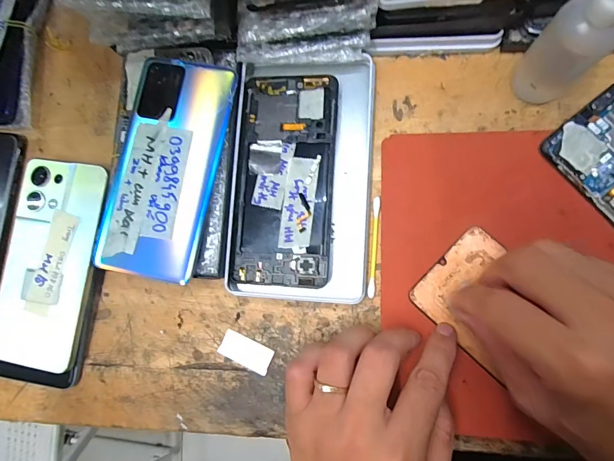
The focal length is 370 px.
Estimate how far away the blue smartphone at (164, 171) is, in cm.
26.5
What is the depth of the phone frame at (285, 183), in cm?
27.2
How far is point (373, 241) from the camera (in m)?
0.260
